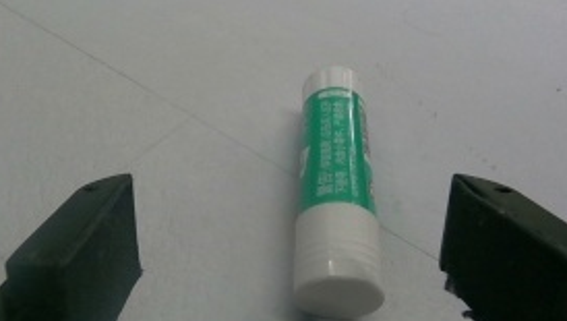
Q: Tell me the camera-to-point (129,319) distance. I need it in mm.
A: 133
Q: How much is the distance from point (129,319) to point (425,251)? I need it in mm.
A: 102
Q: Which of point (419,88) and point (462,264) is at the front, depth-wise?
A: point (462,264)
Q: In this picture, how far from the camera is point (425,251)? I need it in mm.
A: 160
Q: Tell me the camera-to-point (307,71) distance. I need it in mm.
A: 224
